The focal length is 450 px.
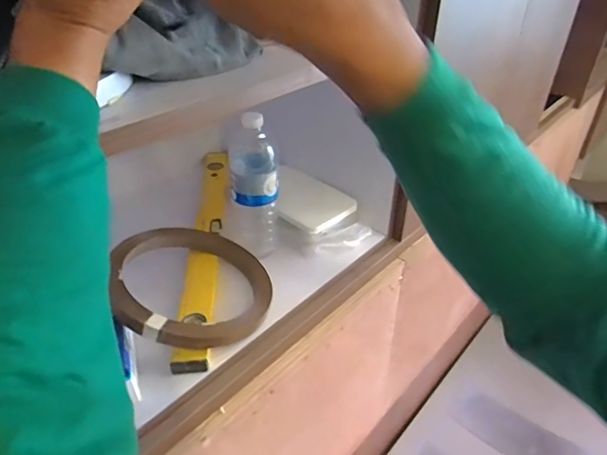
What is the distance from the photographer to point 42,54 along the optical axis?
29.9 cm

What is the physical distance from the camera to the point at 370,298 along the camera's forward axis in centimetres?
81.1

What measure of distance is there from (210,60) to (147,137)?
558mm

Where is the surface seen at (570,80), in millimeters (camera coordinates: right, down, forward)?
(813, -448, 1351)

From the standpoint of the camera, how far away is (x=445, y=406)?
1476mm

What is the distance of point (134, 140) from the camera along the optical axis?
36.83 inches

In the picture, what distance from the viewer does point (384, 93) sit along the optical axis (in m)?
0.239

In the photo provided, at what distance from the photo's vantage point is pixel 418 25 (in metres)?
0.628

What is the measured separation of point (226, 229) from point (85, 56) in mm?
532

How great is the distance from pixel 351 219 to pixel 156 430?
0.455 m

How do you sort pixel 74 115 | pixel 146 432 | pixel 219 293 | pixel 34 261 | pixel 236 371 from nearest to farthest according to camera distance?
pixel 34 261
pixel 74 115
pixel 146 432
pixel 236 371
pixel 219 293

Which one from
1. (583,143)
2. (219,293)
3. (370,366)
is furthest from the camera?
(583,143)

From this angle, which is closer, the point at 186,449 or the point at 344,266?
the point at 186,449

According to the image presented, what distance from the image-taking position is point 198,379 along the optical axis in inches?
23.07

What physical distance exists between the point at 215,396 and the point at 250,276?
0.205 metres

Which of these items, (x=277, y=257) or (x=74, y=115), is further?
(x=277, y=257)

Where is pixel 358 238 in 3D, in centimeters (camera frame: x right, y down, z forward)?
(9.9, 2.0, 79.5)

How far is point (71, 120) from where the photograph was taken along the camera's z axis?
288mm

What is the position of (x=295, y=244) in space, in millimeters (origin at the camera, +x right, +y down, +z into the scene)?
(-14, 30, 780)

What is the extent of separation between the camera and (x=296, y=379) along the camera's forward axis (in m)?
0.705

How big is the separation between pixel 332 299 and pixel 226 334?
0.209m

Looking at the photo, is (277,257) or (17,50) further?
(277,257)

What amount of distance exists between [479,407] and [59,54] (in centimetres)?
151.5
